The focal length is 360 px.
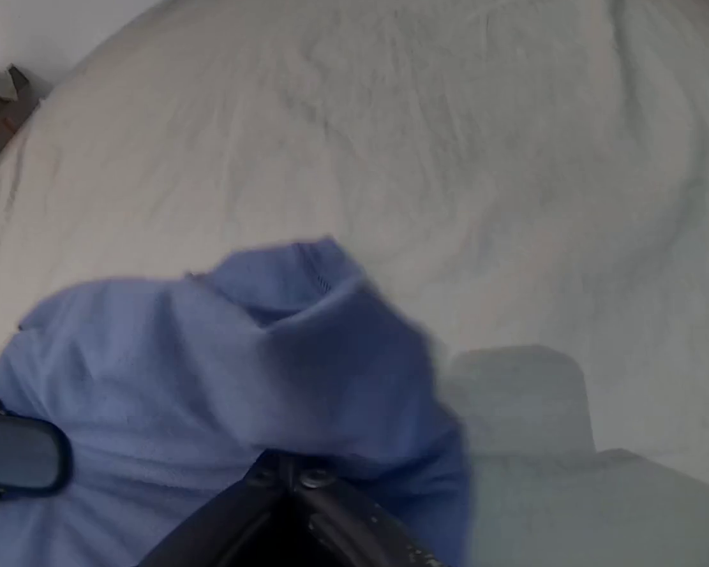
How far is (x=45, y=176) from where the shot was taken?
0.40m

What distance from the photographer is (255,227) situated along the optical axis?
19.1cm

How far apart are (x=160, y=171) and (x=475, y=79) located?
0.24 m

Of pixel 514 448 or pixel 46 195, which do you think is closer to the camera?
pixel 514 448

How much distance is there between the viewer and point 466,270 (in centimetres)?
14.6

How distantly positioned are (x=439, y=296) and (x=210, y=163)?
0.19m

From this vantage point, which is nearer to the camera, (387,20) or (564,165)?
(564,165)

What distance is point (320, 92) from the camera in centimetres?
23.7

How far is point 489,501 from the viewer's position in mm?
105

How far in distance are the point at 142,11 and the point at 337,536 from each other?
162.2 centimetres

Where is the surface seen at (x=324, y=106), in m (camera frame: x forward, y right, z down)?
(0.226, -0.017, -0.119)

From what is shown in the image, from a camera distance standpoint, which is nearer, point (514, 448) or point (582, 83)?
point (514, 448)

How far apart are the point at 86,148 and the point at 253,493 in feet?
1.63

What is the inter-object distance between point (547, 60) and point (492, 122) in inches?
3.16

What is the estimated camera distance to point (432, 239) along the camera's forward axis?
6.15 inches

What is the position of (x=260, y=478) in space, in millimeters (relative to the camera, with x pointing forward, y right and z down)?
(80, -22, 49)

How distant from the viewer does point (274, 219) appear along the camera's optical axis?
0.623 feet

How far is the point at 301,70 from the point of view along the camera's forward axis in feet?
0.86

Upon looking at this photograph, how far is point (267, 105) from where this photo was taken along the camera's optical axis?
25.1cm

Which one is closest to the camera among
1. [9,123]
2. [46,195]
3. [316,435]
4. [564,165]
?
[316,435]

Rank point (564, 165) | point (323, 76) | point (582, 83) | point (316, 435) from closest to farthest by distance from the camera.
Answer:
point (316, 435), point (564, 165), point (582, 83), point (323, 76)

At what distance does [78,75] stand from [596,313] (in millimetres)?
1401

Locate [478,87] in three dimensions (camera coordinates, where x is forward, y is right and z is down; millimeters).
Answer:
(194, 78, -117)
